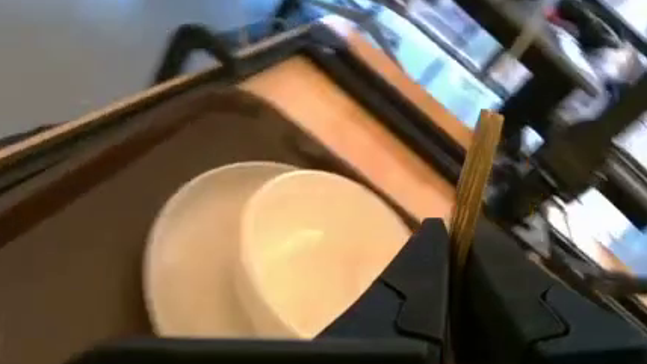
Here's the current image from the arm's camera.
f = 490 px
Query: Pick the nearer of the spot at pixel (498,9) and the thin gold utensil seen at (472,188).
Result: the thin gold utensil seen at (472,188)
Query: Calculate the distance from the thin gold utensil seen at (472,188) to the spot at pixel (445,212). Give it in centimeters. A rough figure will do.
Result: roughly 53 cm
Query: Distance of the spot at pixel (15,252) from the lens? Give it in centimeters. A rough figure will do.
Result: roughly 33 cm
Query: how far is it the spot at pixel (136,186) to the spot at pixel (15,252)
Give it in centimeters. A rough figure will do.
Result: roughly 10 cm
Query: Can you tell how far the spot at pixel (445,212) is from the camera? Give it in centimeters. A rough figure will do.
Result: roughly 61 cm
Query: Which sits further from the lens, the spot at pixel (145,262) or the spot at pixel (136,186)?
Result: the spot at pixel (136,186)
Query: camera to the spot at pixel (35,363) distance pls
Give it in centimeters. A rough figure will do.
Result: roughly 30 cm
